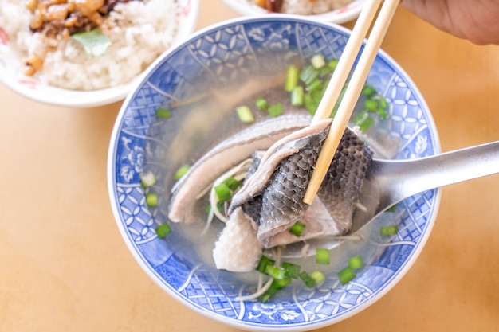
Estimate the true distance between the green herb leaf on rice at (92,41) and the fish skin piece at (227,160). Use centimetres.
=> 10.7 centimetres
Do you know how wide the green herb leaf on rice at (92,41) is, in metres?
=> 0.015 metres
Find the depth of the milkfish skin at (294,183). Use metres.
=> 0.299 metres
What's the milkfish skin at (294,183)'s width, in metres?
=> 0.047 metres
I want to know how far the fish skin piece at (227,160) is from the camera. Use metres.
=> 0.349 metres
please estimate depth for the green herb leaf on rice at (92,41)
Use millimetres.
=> 383 millimetres
